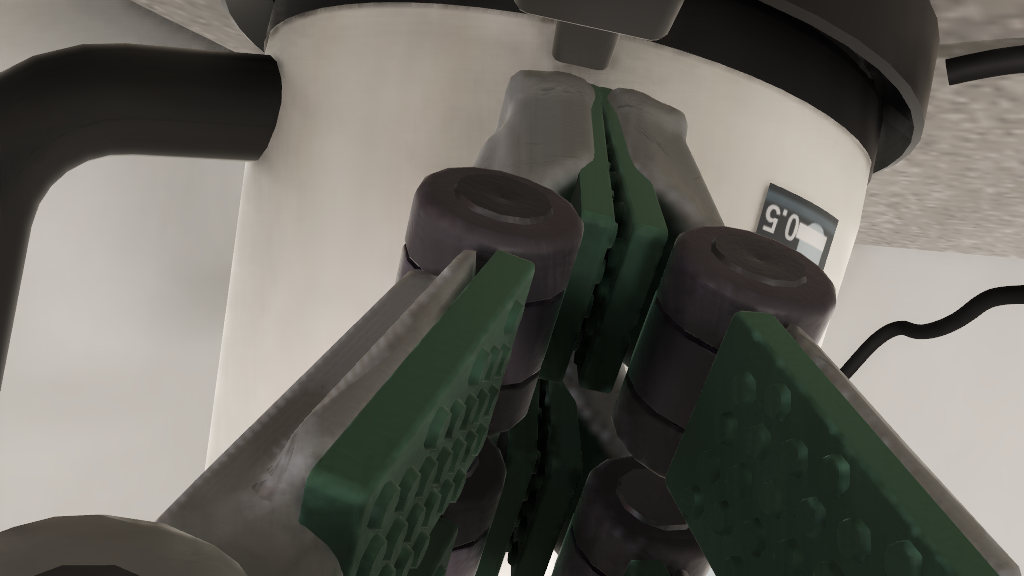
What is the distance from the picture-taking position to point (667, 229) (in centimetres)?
9.2

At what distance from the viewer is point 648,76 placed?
0.174 metres

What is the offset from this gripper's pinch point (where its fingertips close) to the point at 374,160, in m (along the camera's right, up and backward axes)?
(-0.032, 0.025, -0.053)

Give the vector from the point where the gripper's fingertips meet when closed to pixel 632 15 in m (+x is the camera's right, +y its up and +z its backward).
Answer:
(0.013, 0.042, -0.015)

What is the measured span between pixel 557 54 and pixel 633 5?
1.24 inches

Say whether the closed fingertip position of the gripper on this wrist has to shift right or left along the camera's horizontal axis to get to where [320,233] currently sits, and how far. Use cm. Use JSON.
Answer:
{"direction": "left", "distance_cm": 4.4}

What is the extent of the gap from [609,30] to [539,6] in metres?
0.012

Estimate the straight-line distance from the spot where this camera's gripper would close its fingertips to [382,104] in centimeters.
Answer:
7.1

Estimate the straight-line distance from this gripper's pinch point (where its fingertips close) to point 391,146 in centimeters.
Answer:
6.5

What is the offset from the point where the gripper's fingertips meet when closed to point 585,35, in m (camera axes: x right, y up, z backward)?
(0.007, 0.043, -0.029)

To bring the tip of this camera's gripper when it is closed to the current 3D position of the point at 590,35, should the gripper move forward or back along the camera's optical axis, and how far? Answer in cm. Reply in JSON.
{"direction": "forward", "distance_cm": 2.8}

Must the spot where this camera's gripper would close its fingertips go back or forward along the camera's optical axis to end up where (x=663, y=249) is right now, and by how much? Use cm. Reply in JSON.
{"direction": "back", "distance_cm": 3.7}

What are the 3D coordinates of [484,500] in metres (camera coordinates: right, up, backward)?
(-0.003, -0.022, -0.096)

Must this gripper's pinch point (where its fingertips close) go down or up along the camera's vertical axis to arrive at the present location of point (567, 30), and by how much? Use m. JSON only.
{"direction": "up", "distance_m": 0.044}

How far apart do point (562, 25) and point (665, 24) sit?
19 millimetres

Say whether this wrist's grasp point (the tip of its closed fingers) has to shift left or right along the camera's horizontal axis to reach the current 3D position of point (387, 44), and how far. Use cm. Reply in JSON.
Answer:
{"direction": "left", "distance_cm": 3.0}

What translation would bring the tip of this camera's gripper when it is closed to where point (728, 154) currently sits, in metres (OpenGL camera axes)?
(0.035, 0.026, -0.050)

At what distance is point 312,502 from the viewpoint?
0.051 m

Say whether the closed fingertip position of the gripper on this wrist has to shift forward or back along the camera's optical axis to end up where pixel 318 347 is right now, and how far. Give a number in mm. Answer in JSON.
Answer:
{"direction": "forward", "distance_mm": 56}

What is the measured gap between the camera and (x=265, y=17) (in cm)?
25.6
